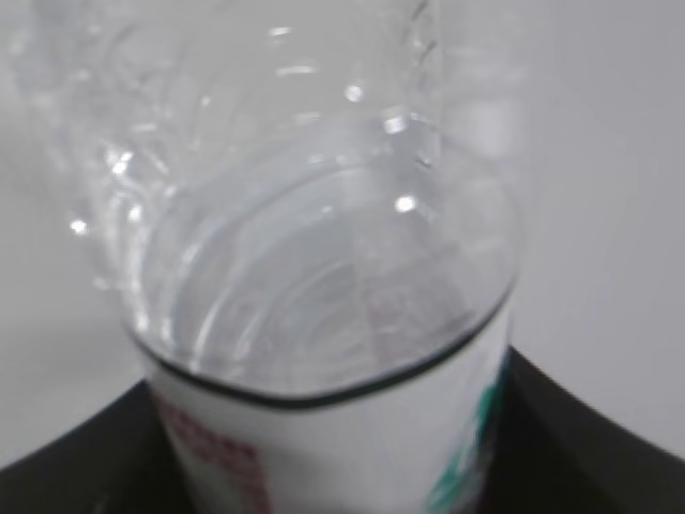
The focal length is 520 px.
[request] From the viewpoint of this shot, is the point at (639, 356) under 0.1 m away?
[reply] No
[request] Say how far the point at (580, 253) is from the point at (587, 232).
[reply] Best guess: 12 mm.
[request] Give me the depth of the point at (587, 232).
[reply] 295 mm, roughly.
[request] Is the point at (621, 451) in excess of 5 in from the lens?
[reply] No
